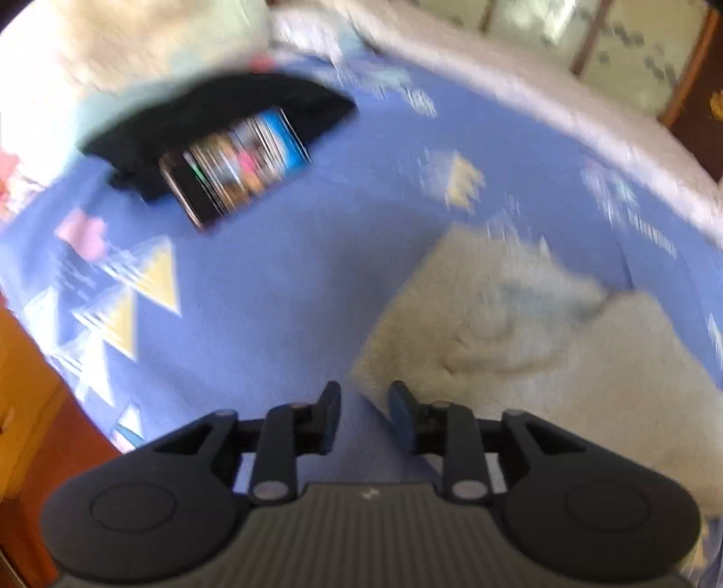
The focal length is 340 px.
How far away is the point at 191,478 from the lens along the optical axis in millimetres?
58

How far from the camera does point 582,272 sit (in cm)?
33.9

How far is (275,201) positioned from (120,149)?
162 millimetres

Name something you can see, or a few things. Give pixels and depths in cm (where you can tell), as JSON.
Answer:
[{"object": "black garment", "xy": [217, 103], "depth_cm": 27.7}, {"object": "phone", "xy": [235, 167], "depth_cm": 27.1}, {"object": "pants", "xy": [518, 339]}]

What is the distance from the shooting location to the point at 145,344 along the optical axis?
184mm

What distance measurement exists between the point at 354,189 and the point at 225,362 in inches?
8.47

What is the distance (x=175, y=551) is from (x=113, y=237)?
28.2 cm

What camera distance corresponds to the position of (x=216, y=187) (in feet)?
0.842

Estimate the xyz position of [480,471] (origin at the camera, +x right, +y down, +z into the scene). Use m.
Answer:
(0.024, 0.035, 0.065)

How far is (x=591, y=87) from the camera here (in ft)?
4.620

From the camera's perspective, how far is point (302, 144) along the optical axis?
0.343 meters

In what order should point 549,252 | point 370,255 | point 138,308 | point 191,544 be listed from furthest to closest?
point 549,252 > point 370,255 > point 138,308 > point 191,544

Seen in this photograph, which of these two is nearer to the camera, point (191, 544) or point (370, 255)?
point (191, 544)

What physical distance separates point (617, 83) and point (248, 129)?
7.578 feet

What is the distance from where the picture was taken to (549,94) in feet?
2.234

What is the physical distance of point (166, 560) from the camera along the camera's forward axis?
1.41 inches

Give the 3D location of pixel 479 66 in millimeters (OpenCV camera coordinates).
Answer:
(282, -628, 665)

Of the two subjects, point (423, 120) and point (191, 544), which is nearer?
point (191, 544)
